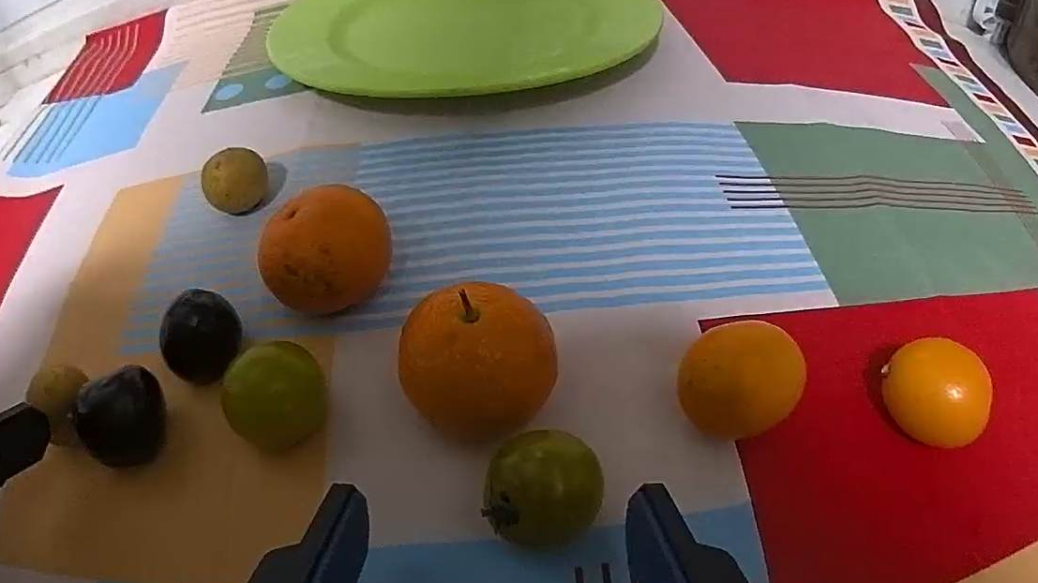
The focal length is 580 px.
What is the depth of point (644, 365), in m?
0.164
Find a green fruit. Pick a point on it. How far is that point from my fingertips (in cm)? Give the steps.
Where the fingertips would meet: pixel (501, 500), depth ≈ 12.9 cm
Green fruit: pixel (543, 486), depth ≈ 12.0 cm
Forward = object depth − fingertip depth = 12.0 − 12.9 = -0.9 cm
Right of the fingertips ≈ 0.9 cm
Down from the fingertips ≈ -0.6 cm
Total distance = √(forward² + right² + down²) = √((-0.9)² + 0.9² + (-0.6)²) = 1.4 cm
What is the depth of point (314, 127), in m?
0.244
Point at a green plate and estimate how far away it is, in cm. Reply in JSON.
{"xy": [583, 25], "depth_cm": 27.7}
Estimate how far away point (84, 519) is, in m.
0.138
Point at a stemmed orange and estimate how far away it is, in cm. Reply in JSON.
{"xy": [477, 358], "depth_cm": 13.0}
